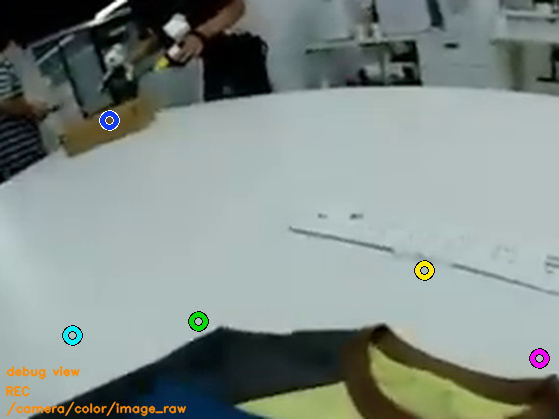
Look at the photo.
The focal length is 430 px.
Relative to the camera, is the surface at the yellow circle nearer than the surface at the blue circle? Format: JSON {"answer": true}
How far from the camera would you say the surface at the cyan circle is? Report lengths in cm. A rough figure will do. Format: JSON {"answer_cm": 38}
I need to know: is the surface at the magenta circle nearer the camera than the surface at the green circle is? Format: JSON {"answer": true}
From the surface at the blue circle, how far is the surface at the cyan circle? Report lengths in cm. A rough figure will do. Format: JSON {"answer_cm": 104}
